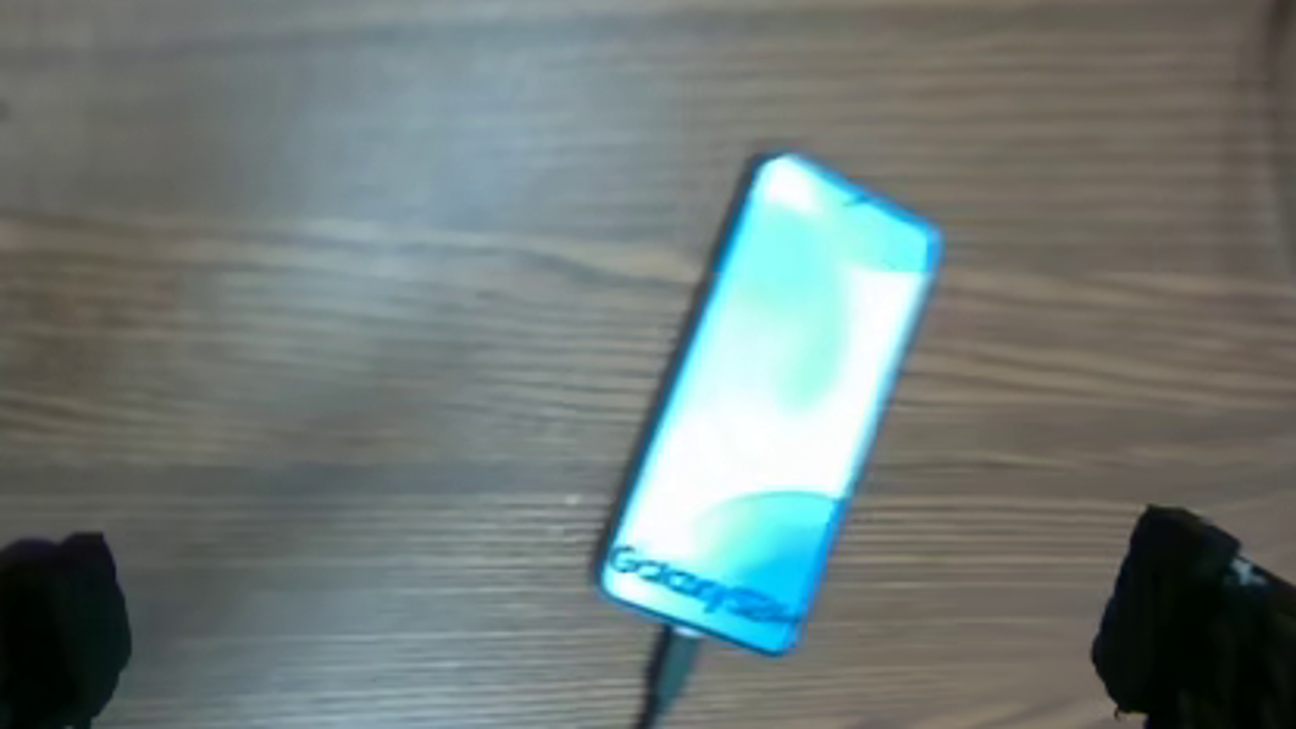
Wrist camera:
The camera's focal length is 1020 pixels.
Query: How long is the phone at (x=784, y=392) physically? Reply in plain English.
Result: 15.7 cm, roughly.
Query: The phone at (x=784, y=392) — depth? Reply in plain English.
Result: Estimated at 34.0 cm.
